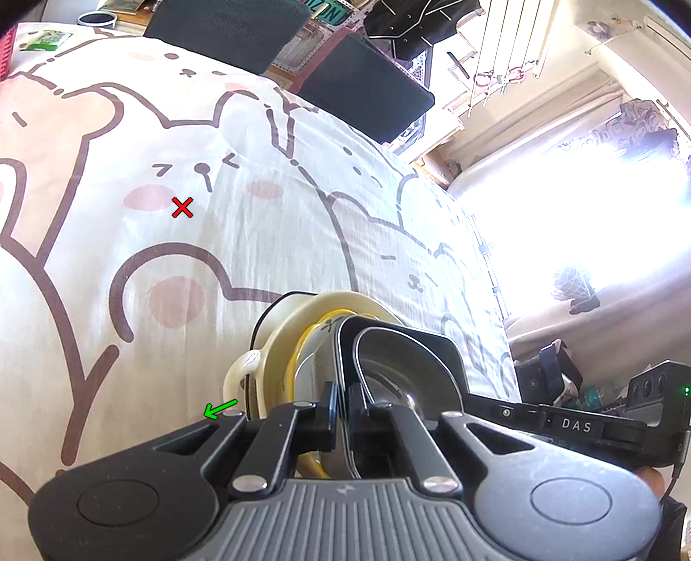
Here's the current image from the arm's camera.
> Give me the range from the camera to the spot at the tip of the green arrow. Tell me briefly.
Roughly 21.4 centimeters.
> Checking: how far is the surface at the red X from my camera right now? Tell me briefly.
Looks like 26.1 centimeters.
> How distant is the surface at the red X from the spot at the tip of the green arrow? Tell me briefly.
Around 18.6 centimeters.
